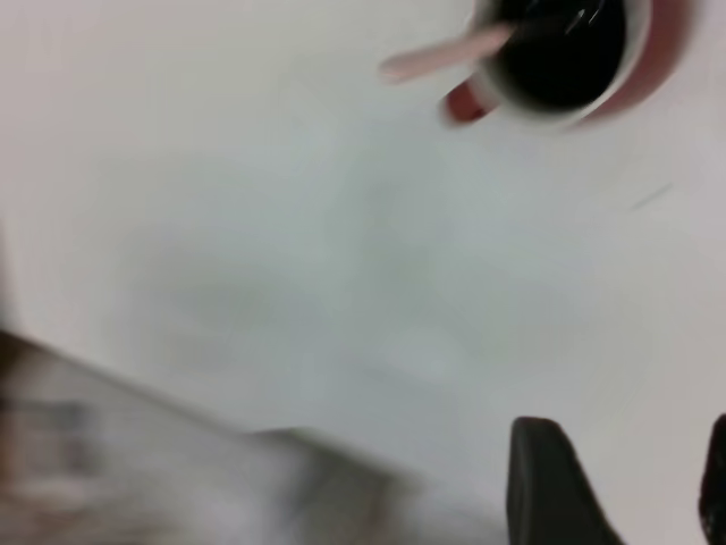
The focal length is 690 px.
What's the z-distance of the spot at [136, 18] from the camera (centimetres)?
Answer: About 57.5 centimetres.
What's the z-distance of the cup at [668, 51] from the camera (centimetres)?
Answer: About 36.1 centimetres.
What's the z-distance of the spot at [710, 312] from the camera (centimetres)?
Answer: About 39.6 centimetres.
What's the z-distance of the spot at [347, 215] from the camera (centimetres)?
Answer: About 51.6 centimetres.
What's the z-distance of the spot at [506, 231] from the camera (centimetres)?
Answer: About 44.9 centimetres.
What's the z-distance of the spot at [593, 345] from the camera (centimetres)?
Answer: About 44.0 centimetres.
